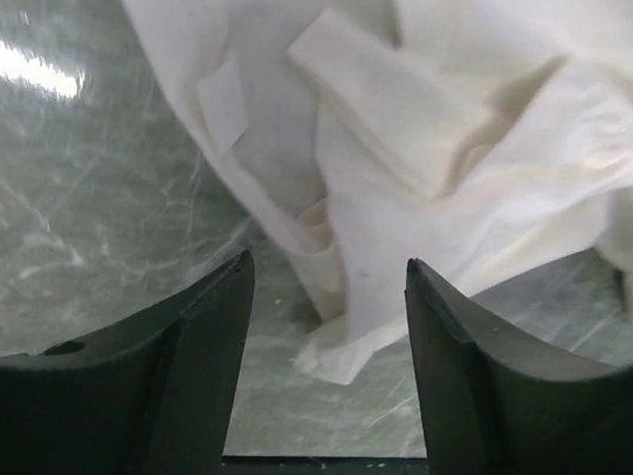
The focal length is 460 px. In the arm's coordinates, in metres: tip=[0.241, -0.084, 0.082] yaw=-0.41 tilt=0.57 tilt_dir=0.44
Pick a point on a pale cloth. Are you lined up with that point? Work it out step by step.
Pale cloth: at (482, 103)
Where the gripper would land: (275, 187)
Gap right in the picture ≈ 0.102 m
Gap up in the picture ≈ 0.030 m
Picture right, in the arm's axes = (cos(yaw), sin(yaw)) = (cos(-0.41), sin(-0.41)) = (0.917, -0.399)
Picture up, in the arm's axes = (-sin(yaw), cos(yaw)) = (0.399, 0.917)
Move = gap right * picture right + gap up * picture up = 0.102 * (0.917, -0.399) + 0.030 * (0.399, 0.917) = (0.106, -0.013) m
Goal = tip + move = (0.241, -0.084) + (0.106, -0.013) = (0.347, -0.097) m
Length of the move = sqrt(0.106^2 + (-0.013)^2) = 0.107 m
Lined up (within 0.02 m)? 0.107 >= 0.02, so no
